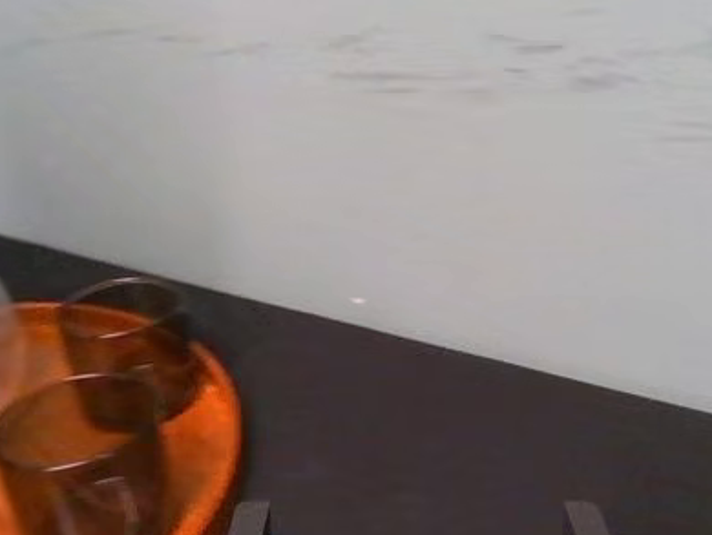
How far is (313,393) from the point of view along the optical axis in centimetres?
41.8

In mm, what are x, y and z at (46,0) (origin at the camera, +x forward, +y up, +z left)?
(551, 196, 228)

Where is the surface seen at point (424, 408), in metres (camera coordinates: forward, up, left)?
(0.397, -0.079, -0.038)

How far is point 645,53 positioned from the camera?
1.127 feet

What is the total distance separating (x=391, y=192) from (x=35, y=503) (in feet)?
0.87

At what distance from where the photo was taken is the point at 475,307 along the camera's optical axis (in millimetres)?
445

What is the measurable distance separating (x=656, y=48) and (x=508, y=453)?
8.26 inches

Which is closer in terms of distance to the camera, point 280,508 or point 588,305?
point 280,508

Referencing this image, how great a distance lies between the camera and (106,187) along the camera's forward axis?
1.948 ft

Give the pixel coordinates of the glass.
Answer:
[79,470]

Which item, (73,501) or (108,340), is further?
(108,340)

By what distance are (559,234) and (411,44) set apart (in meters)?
0.13

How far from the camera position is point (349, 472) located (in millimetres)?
350

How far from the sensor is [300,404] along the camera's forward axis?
16.07 inches

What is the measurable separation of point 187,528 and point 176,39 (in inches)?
12.87

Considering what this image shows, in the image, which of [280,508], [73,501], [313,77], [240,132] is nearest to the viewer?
[73,501]

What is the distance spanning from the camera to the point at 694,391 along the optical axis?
1.272 feet

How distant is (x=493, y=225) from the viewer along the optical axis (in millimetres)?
419
